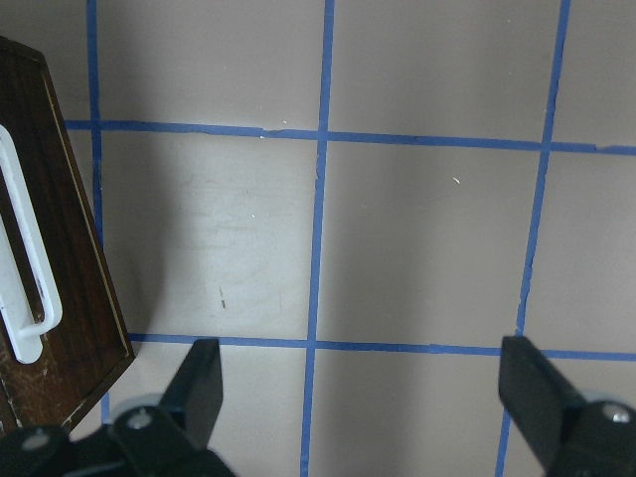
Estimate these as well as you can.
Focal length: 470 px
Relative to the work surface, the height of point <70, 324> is 9.4 cm.
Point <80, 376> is 10.4 cm above the work surface.
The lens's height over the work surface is 49.8 cm.
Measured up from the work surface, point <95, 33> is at 0.0 cm.
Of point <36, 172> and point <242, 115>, point <242, 115> is lower.
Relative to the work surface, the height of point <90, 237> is 1.8 cm.
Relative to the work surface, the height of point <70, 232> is 4.9 cm.
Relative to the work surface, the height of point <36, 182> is 7.6 cm.
